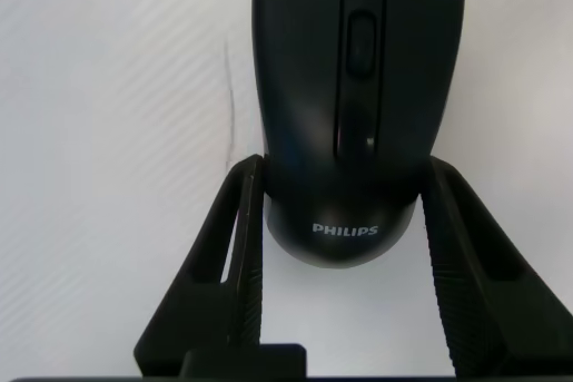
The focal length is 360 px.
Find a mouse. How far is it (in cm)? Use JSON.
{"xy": [347, 84], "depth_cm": 9.5}
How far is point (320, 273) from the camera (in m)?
0.195
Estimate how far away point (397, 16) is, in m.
0.093
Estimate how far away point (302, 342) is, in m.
0.212
